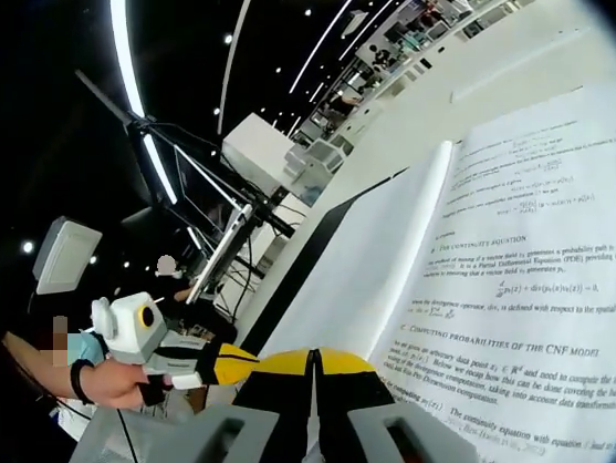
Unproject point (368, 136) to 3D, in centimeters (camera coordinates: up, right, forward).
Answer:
(29.7, 18.7, 67.0)

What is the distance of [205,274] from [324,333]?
1.226 feet

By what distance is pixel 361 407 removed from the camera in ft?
0.187

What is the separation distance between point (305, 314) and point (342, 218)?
0.166 metres

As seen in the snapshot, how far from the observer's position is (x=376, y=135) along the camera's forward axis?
22.21 inches

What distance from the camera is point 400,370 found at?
80 mm

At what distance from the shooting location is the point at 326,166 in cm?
343.4

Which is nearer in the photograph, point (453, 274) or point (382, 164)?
point (453, 274)

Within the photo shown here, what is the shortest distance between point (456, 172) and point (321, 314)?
15.5 centimetres

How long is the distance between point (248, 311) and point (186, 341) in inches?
9.17

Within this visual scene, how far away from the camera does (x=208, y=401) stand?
278mm

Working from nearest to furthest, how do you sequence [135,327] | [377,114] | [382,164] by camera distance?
[135,327], [382,164], [377,114]

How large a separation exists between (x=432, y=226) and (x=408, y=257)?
0.025m

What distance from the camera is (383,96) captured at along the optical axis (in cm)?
219.2

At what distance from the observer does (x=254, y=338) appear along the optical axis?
0.303 metres

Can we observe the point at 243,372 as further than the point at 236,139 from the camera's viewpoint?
No

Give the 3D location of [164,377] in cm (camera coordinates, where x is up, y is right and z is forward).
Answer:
(-14.8, -15.2, 17.4)

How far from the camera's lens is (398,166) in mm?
280

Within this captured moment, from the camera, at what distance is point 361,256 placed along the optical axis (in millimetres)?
198

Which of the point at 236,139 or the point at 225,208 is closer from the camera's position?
the point at 225,208

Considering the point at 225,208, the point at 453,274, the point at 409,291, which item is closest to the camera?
the point at 453,274

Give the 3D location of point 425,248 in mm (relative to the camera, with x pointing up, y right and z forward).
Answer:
(-9, 67, 122)

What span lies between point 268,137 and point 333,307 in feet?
15.982
